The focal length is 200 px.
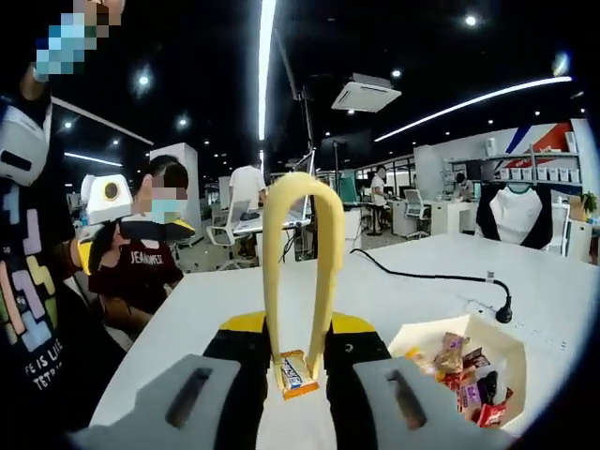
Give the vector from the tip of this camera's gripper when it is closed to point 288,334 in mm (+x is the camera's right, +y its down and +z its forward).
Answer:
(-24, 92, 108)

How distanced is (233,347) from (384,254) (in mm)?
499

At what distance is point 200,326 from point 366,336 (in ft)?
0.867

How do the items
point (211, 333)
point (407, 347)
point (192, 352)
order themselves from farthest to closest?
point (211, 333), point (192, 352), point (407, 347)

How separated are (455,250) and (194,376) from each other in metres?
0.635

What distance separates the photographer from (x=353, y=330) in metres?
0.082

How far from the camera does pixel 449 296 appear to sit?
251 mm

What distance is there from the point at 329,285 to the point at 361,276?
35.3 cm

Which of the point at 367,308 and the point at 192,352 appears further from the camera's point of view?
the point at 367,308

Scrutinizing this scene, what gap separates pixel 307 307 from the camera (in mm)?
296

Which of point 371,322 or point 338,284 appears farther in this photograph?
point 338,284

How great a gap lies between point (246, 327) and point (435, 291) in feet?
1.134

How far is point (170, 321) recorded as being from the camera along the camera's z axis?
244mm

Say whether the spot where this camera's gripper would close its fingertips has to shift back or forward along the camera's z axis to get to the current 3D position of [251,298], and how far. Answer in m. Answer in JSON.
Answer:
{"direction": "forward", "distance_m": 0.202}

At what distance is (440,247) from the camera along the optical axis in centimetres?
47.9

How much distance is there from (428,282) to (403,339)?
20.9 cm

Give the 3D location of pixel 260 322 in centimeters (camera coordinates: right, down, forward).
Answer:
(-1.9, 4.9, 8.8)

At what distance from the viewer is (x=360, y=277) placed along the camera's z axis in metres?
0.384

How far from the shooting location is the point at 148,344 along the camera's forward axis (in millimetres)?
179

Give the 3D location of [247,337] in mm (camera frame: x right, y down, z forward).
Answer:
(-22, 50, 74)

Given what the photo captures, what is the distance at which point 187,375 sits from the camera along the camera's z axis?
4.4 centimetres

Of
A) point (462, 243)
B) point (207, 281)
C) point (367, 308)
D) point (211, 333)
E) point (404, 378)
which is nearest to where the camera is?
point (404, 378)

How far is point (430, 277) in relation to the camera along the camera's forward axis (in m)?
0.328

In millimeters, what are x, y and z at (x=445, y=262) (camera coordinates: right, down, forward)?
(363, 96, 379)

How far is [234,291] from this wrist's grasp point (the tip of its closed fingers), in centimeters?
27.7

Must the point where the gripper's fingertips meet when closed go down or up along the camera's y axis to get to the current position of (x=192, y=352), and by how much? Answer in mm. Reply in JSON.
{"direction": "down", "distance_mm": 109}

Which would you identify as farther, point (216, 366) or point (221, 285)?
point (221, 285)
